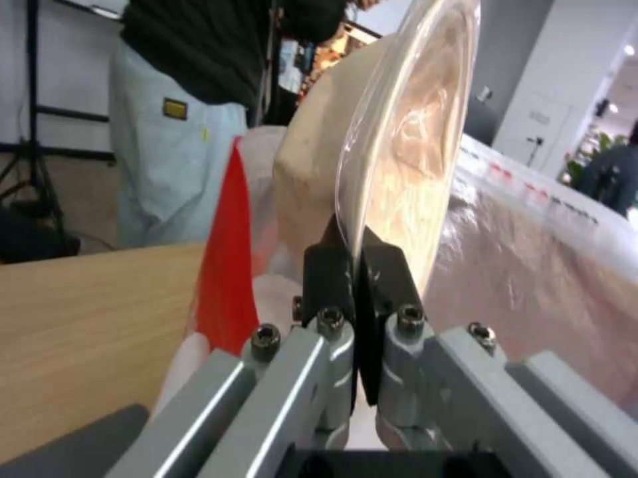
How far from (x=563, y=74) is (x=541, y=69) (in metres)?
0.248

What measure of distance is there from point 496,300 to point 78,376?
0.443 meters

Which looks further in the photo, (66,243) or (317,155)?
(66,243)

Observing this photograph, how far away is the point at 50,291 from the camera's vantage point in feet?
1.381

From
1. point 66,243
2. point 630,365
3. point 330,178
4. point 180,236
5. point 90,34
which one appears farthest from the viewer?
point 90,34

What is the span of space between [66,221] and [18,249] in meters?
0.382

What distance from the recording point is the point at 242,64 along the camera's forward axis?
0.755 meters

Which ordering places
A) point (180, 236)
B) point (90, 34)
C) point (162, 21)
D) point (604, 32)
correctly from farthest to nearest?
point (604, 32)
point (90, 34)
point (180, 236)
point (162, 21)

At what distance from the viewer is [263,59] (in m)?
0.854

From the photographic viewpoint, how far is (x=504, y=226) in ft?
1.033

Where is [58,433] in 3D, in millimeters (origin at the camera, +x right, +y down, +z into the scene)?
(-245, 139, 304)

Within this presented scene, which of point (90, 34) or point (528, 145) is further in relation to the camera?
point (528, 145)

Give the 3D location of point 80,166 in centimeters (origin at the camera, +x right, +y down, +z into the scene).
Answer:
(-161.1, -37.7, 218.6)

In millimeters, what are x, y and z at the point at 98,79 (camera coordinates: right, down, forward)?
(-1414, -785, 2083)

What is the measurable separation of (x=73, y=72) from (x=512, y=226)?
2507 mm

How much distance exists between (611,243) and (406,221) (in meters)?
0.201

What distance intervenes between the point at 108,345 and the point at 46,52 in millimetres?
2184

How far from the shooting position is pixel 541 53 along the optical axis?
420.2 centimetres

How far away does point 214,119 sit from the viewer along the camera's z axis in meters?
0.755

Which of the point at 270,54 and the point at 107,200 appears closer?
the point at 270,54

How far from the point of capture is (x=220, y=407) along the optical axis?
75 mm

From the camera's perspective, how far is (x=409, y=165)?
0.189m

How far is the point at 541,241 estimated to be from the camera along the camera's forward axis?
0.965 feet
